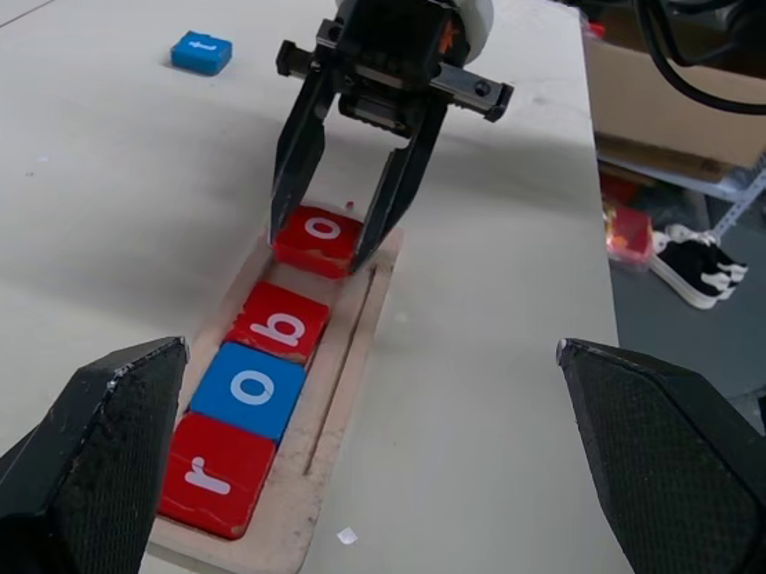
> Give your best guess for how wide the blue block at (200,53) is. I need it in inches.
Approx. 1.3 inches.
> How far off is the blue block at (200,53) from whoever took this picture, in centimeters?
Approx. 32.9 centimeters.
